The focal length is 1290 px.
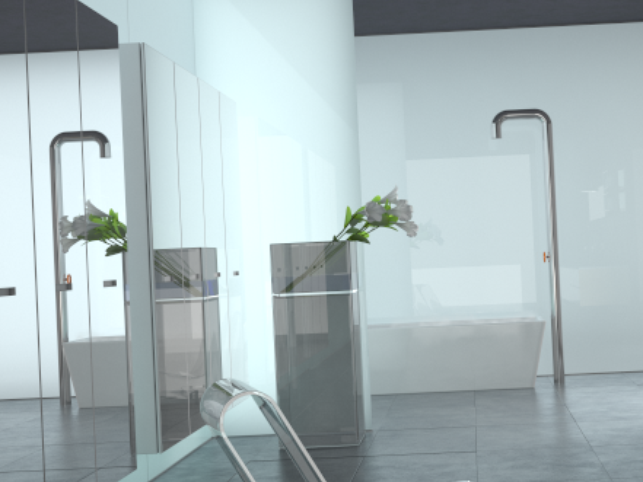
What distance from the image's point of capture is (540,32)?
13.8 m

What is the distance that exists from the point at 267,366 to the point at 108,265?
4.17 meters

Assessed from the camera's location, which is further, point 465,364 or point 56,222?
point 465,364

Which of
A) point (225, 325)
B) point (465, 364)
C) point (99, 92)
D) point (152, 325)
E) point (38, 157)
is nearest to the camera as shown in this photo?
point (38, 157)

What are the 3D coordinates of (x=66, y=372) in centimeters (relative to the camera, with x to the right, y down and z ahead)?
(-105, 55, 550)

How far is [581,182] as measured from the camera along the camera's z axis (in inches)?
541

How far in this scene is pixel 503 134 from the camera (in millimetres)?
13845

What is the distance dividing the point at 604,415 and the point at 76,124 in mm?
5863

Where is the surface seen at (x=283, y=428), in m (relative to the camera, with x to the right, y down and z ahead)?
(-0.15, 0.74, 5.09)

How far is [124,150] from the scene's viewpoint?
23.2 feet

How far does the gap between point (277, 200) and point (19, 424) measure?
215 inches

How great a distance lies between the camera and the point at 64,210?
5584 mm

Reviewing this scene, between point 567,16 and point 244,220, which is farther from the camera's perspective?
point 567,16

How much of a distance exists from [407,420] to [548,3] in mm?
4547

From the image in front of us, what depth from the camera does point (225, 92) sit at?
33.8ft

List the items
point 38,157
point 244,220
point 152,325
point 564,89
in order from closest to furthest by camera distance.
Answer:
point 38,157 < point 152,325 < point 244,220 < point 564,89

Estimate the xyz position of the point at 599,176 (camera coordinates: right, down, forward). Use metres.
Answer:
(3.00, -0.69, 13.71)

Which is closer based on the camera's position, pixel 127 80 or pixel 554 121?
pixel 127 80

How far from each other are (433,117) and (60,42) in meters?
8.63

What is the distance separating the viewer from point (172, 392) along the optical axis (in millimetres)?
7346

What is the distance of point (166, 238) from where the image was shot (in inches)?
291

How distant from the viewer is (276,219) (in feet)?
33.6

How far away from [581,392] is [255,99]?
4260mm
